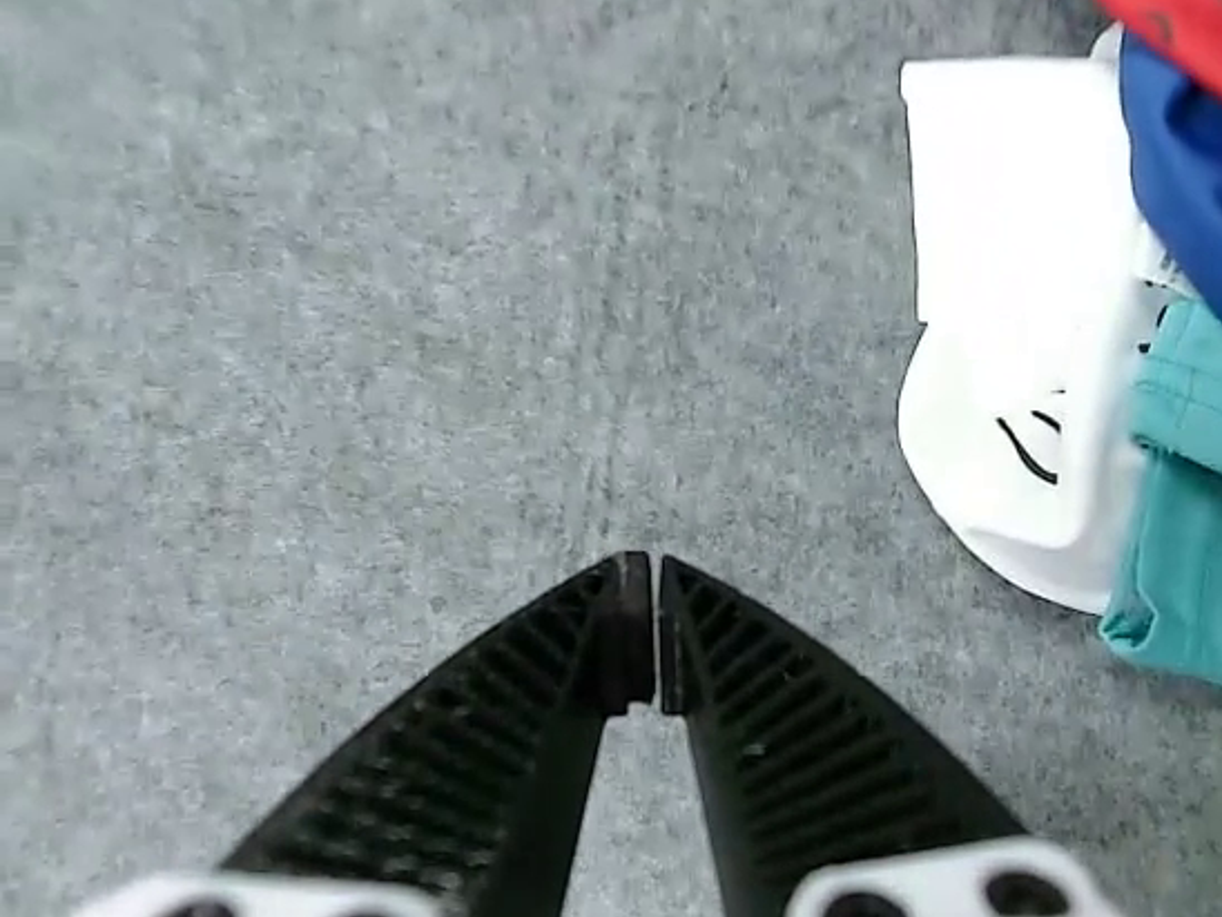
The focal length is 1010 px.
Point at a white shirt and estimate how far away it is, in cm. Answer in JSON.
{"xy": [1015, 313], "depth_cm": 25.9}
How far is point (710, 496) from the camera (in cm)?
27.2
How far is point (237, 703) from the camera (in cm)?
29.2
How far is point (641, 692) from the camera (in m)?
0.124
